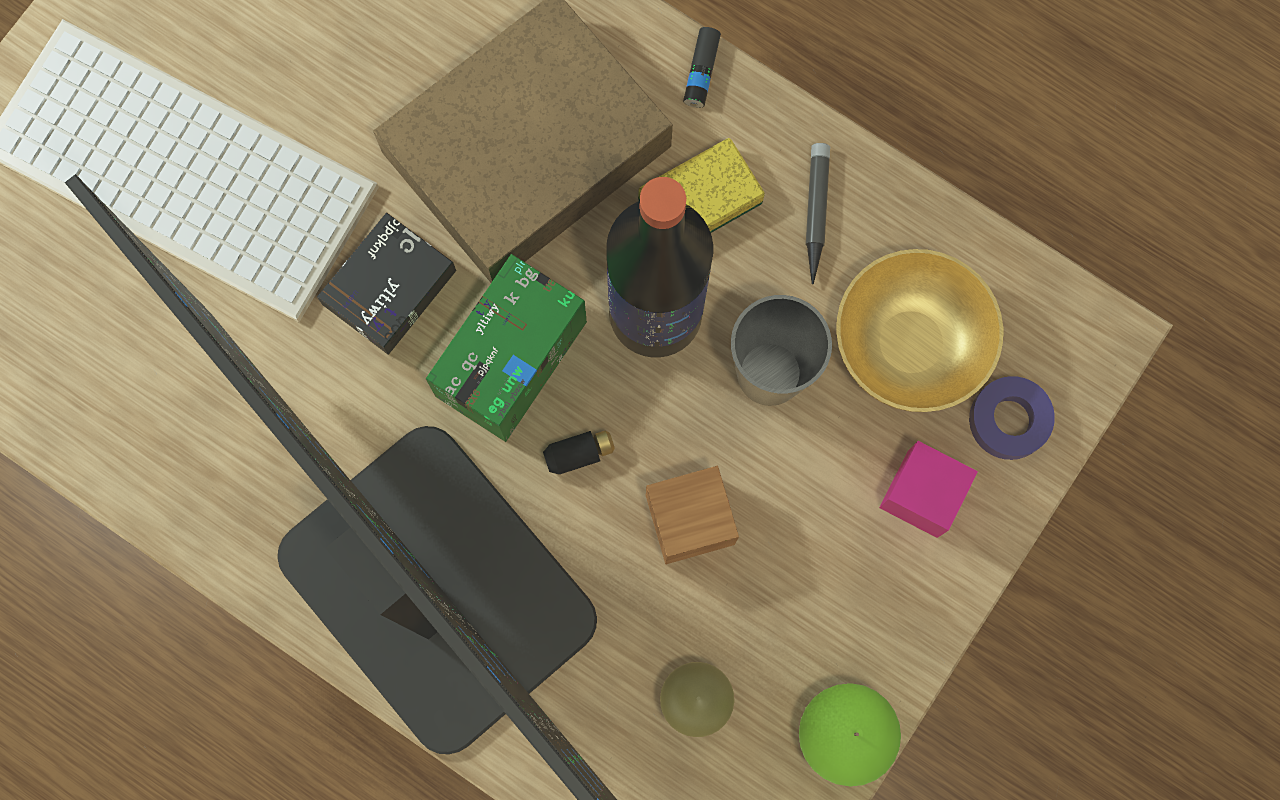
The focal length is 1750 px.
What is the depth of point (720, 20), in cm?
233.0
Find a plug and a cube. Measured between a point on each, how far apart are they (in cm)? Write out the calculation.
Plug: at (577, 451), depth ≈ 137.3 cm
Cube: at (691, 514), depth ≈ 133.2 cm
Offset across the image ≈ 10.0 cm
Depth offset = 137.3 − 133.2 = 4.1 cm
Distance = √(offset across the image² + depth offset²) = √(10.0² + 4.1²) = 10.8 cm
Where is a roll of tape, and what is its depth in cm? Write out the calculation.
Position in the image: (1034, 410)
Opposite edges: (982, 448), (1041, 388)
Size in pixels = √((1041 − 982)² + (448 − 388)²) = 84 px
Real size ≈ 6.8 cm
Depth = focal length × real size / size in pixels = 1750 × 6.8 / 84 = 141.7 cm
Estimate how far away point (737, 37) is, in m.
2.325
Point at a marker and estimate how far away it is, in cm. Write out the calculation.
Position in the image: (817, 204)
Opposite edges: (812, 283), (821, 143)
Size in pixels = √((821 − 812)² + (283 − 143)²) = 140 px
Real size ≈ 11.7 cm
Depth = focal length × real size / size in pixels = 1750 × 11.7 / 140 = 146.2 cm
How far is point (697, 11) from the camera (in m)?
2.332
